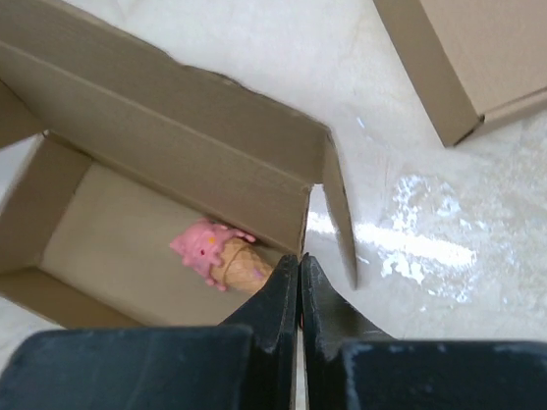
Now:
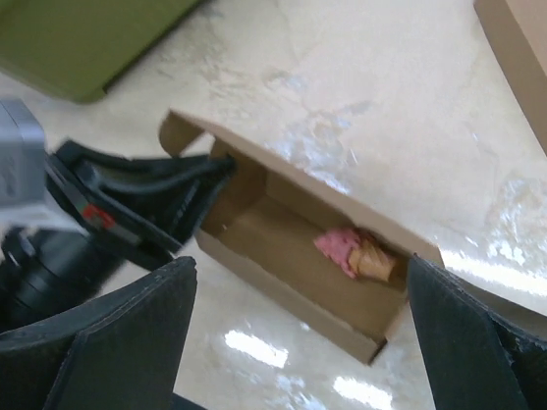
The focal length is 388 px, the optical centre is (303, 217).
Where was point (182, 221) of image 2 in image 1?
out of view
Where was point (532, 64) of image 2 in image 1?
[425, 28]
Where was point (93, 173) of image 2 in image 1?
moved
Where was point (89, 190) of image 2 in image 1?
out of view
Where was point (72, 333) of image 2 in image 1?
on the gripper
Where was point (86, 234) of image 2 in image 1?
out of view
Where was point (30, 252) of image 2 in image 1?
out of view
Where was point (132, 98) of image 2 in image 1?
out of view
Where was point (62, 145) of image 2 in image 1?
out of view
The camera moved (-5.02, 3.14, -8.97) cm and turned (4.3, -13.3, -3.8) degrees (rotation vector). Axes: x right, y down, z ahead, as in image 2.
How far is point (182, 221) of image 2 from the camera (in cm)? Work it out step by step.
Match in image 1: out of view, so can't triangulate
Depth: about 29.0 cm
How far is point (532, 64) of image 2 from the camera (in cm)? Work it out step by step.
Match in image 1: (425, 28)
Lens distortion: small
Without the rotation = (425, 28) rotated by (-4.3, 13.3, 3.8) degrees = (540, 56)
Shift in x = 540 - 532 = 8 px, too small to triangulate
Depth: about 31.8 cm
